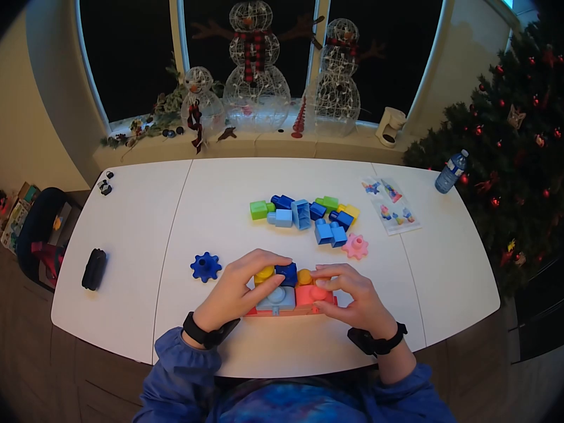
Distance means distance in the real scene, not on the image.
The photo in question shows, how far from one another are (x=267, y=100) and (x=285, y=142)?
29.2 cm

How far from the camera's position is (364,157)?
1.404 metres

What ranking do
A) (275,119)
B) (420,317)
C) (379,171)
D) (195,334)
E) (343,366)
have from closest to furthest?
(195,334) < (343,366) < (420,317) < (379,171) < (275,119)

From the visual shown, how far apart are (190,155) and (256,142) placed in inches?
16.63

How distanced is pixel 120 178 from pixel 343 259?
28.49 inches

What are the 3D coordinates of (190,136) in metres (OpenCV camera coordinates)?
(-0.594, -0.493, 1.266)

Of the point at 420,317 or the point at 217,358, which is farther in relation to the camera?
the point at 420,317

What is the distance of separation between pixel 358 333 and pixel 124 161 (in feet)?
5.080

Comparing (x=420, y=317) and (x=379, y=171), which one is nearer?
(x=420, y=317)

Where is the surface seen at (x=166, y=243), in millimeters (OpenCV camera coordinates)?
(-278, 77, 466)

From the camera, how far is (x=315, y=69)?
1138 millimetres

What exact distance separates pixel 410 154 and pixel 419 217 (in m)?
0.732

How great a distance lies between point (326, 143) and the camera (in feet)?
4.391

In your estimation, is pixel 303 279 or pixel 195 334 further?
pixel 303 279

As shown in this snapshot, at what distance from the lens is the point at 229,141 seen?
129.9cm

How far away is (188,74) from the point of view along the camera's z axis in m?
0.946

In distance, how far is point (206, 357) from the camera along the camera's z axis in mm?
260

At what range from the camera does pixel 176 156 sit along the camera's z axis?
1193 millimetres

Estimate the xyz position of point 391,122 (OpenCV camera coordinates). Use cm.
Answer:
(75.2, -61.5, 126.0)

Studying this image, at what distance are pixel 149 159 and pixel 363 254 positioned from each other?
1.325m

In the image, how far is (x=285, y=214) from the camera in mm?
497

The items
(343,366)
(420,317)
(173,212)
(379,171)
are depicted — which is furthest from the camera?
(379,171)

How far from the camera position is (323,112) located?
4.055 ft
